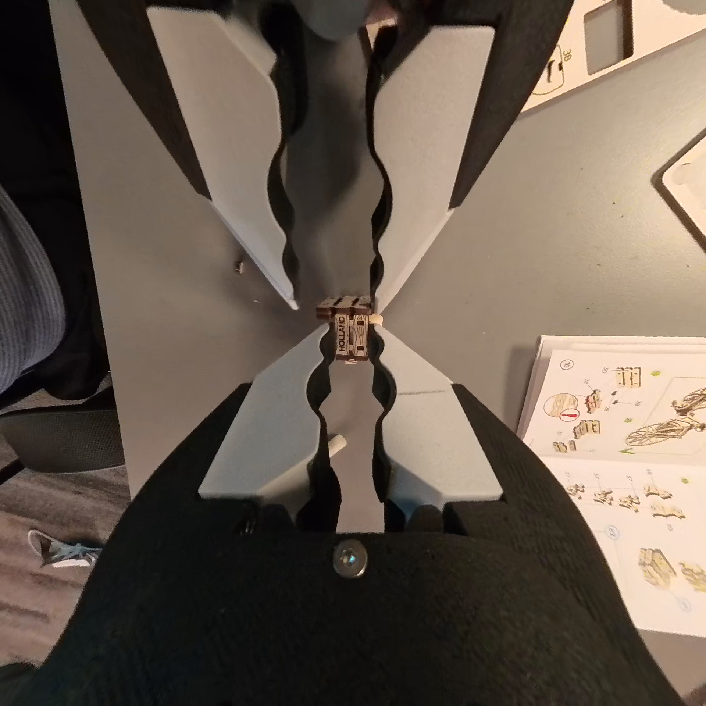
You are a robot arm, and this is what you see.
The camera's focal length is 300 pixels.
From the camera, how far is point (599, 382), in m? Its depth is about 0.164 meters.
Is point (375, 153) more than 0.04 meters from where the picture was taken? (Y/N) Y
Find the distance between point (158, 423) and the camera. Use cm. About 23.1 centimeters from the camera.
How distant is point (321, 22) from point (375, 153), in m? About 0.038 meters apart.
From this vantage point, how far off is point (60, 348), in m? Maybe 0.306 meters.
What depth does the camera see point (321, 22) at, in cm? 8.1 centimeters.
